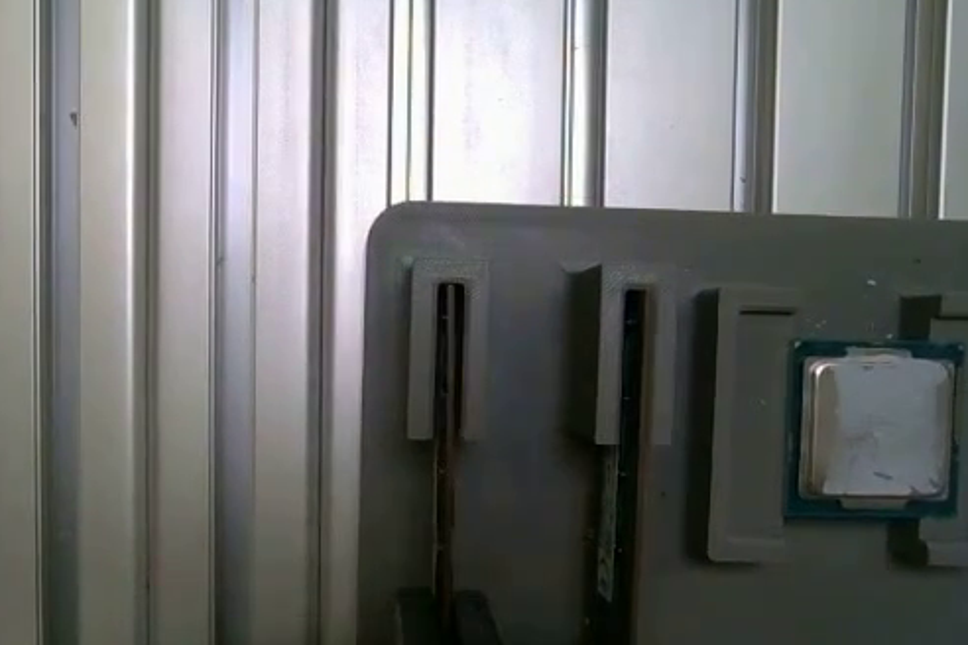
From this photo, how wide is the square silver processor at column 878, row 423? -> Approximately 3.1cm.
